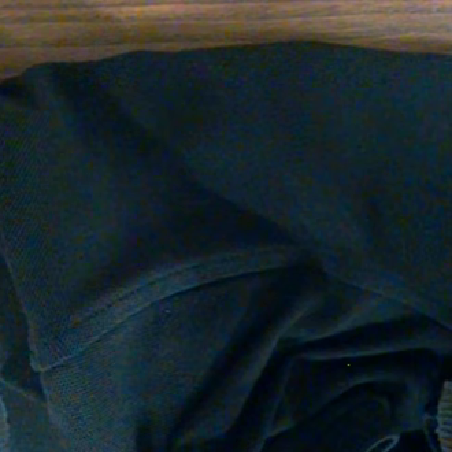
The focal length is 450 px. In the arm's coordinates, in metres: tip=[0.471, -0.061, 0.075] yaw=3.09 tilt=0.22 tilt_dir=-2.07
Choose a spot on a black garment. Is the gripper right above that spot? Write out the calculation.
Black garment: pixel (259, 237)
Going straight down, the gripper lands at: (211, 324)
Error right in the image: about 0.016 m
Error up in the image: about 0.024 m
Image right, in the arm's axes = (cos(yaw), sin(yaw)) = (cos(3.09), sin(3.09)) = (-0.999, 0.052)
Image up, in the arm's axes = (-sin(yaw), cos(yaw)) = (-0.052, -0.999)
Move = error right * image right + error up * image up = 0.016 * (-0.999, 0.052) + 0.024 * (-0.052, -0.999) = (-0.017, -0.023) m
Target = tip + move = (0.471, -0.061) + (-0.017, -0.023) = (0.454, -0.084) m
Length of the move = sqrt((-0.017)^2 + (-0.023)^2) = 0.029 m
Lined up (within 0.02 m)? 0.029 >= 0.02, so no
